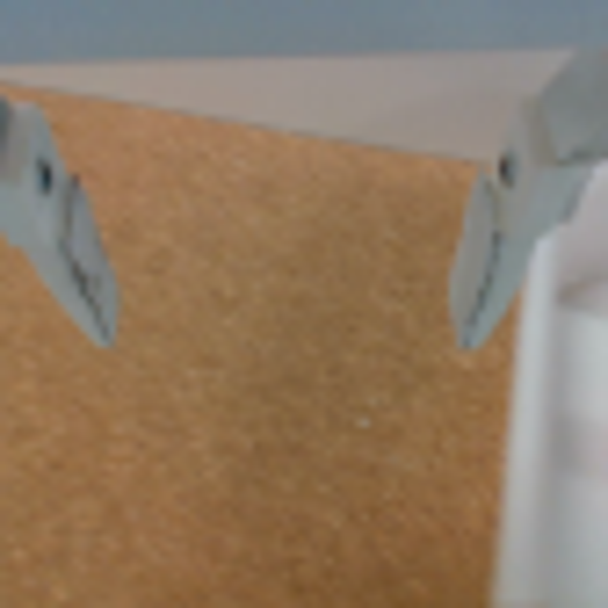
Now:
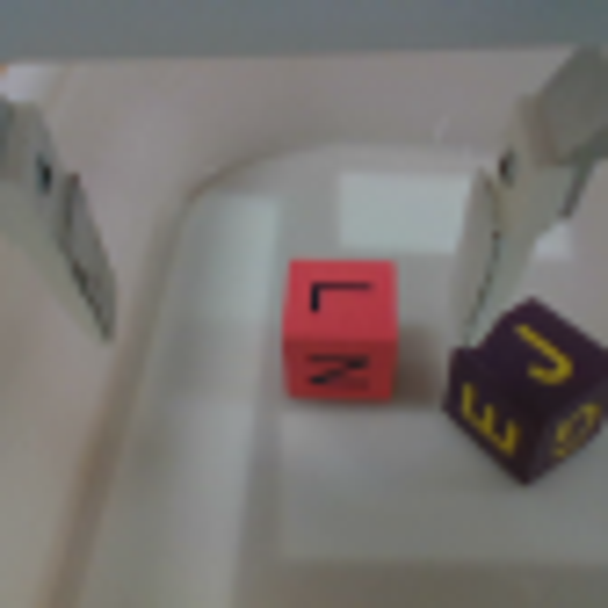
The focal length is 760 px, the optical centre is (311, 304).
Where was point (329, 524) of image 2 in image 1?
out of view
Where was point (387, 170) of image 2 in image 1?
out of view
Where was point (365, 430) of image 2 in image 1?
out of view
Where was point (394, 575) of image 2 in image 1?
out of view
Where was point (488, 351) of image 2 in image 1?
out of view
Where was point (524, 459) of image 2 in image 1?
out of view
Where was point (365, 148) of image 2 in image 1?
out of view
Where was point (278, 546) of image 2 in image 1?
out of view
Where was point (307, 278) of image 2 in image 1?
out of view
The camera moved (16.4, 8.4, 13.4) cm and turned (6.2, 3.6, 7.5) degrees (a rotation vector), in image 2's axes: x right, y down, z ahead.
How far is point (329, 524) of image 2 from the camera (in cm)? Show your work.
In image 1: out of view, so can't triangulate
Depth ≈ 23.0 cm
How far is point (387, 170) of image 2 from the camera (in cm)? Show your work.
In image 1: out of view, so can't triangulate
Depth ≈ 34.0 cm
